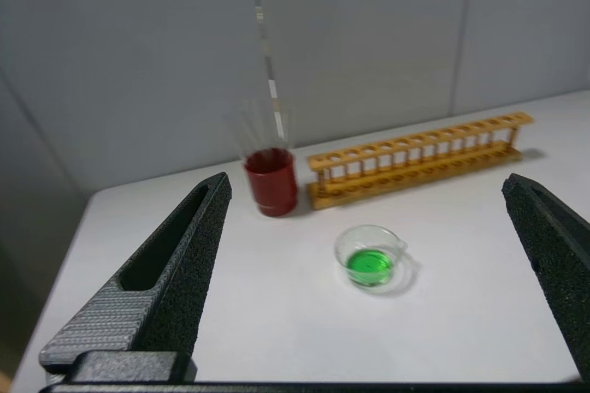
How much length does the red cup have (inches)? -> 4.3 inches
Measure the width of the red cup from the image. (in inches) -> 2.7 inches
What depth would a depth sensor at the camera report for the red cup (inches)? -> 22.6 inches
